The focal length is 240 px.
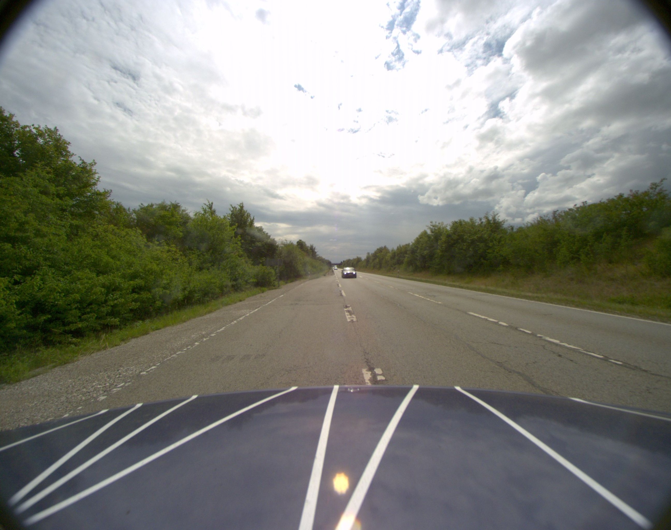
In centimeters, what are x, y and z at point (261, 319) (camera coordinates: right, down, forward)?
(-250, 170, 779)

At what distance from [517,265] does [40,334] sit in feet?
76.9

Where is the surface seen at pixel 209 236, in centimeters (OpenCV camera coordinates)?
(-949, -232, 1761)

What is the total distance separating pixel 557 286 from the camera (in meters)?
12.7

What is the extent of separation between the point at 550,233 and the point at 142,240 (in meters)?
24.5

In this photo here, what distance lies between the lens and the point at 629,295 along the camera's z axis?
9.52 meters

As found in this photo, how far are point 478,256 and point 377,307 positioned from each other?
15.6 metres

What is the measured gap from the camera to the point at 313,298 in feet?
41.6

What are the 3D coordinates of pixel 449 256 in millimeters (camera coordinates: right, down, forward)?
(11996, -1158, 25020)

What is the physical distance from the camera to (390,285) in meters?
20.0

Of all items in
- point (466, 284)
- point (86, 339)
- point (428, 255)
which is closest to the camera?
point (86, 339)

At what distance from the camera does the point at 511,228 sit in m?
22.0

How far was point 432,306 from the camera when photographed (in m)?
9.27

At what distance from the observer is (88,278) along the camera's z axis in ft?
21.2

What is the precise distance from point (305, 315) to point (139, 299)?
567cm

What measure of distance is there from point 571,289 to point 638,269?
7.84 ft

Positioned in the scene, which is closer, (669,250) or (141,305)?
(141,305)

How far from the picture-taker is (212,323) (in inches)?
312

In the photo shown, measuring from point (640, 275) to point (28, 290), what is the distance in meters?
20.5

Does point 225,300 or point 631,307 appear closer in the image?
point 631,307

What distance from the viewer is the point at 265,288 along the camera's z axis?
2073 cm

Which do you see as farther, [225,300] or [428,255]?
[428,255]

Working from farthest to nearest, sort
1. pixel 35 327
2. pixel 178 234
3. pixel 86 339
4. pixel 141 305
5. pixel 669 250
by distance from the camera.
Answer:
pixel 178 234 → pixel 669 250 → pixel 141 305 → pixel 86 339 → pixel 35 327
